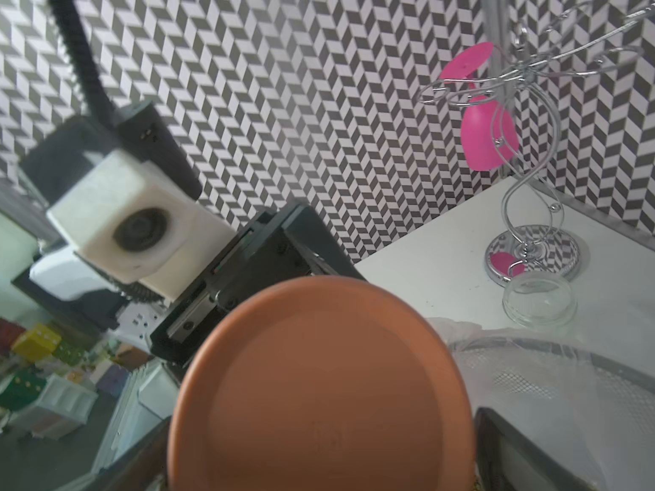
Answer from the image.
The up/down offset of the orange lid at (x=320, y=396) from the tool axis, in the tool frame, is 0.022 m up.
